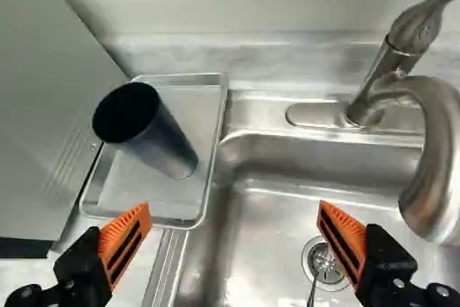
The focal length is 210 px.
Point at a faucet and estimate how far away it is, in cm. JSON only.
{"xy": [440, 204], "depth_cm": 14.9}
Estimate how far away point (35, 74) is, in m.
0.294
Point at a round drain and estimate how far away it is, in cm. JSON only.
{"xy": [318, 260], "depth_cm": 47.7}
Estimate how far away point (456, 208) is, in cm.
14.6
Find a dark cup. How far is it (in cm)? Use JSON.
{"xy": [133, 122], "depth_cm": 31.2}
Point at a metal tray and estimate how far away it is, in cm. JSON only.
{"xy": [121, 182], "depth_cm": 40.9}
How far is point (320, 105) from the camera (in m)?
0.407
